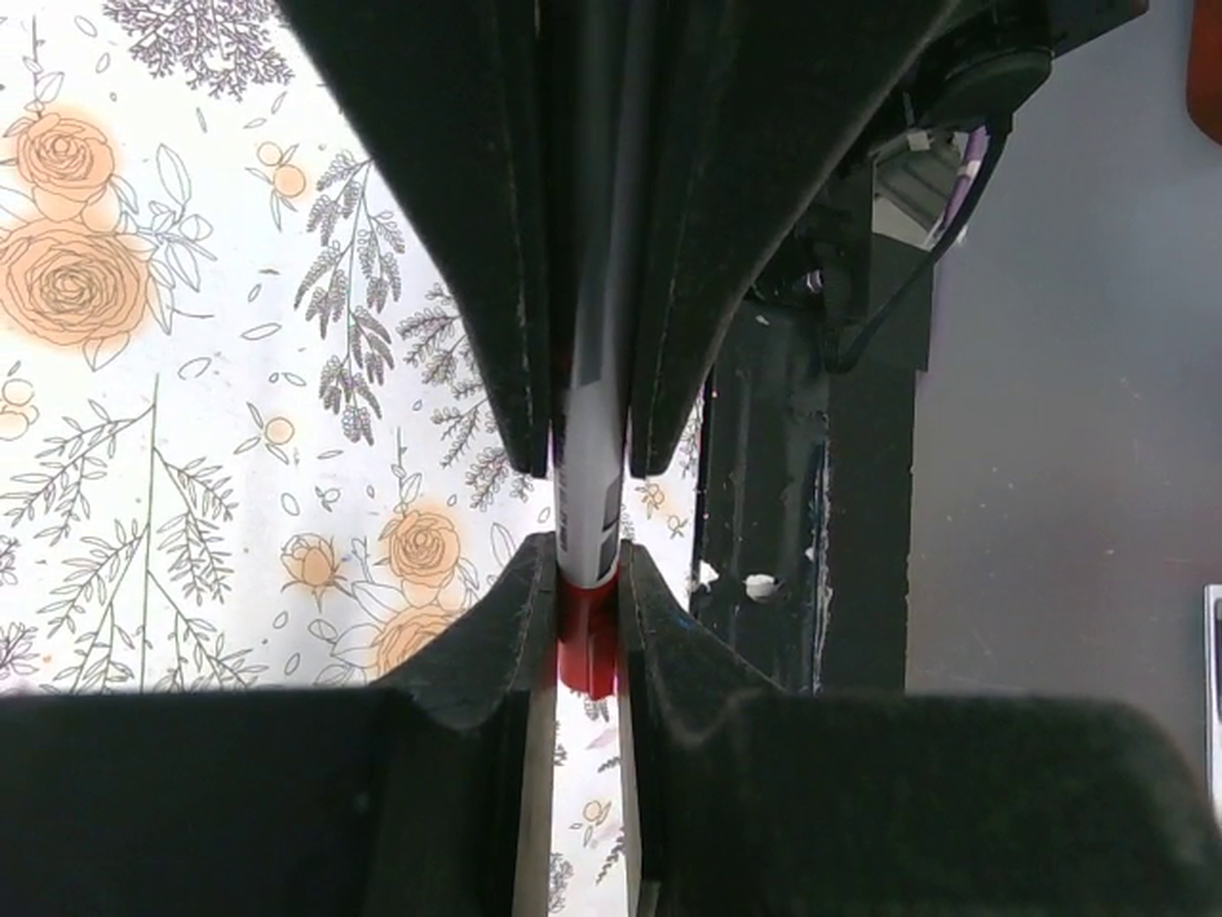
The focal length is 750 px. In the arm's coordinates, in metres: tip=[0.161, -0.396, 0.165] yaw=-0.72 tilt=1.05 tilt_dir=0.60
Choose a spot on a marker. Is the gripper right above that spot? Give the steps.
Marker: pixel (590, 459)
Spot straight below the gripper: (440, 555)
Error right in the picture: about -0.020 m (measured parallel to the ground, though from here the point appears right of the landing spot)
Error up in the picture: about 0.013 m
Picture right, in the arm's axes = (cos(yaw), sin(yaw)) = (cos(-0.72), sin(-0.72)) = (0.752, -0.659)
Picture up, in the arm's axes = (-sin(yaw), cos(yaw)) = (0.659, 0.752)
Move = error right * picture right + error up * picture up = -0.020 * (0.752, -0.659) + 0.013 * (0.659, 0.752) = (-0.006, 0.023) m
New position = tip + move = (0.161, -0.396) + (-0.006, 0.023) = (0.155, -0.373) m
Distance to move = sqrt((-0.006)^2 + 0.023^2) = 0.024 m
Lined up (within 0.02 m)? 0.024 >= 0.02, so no
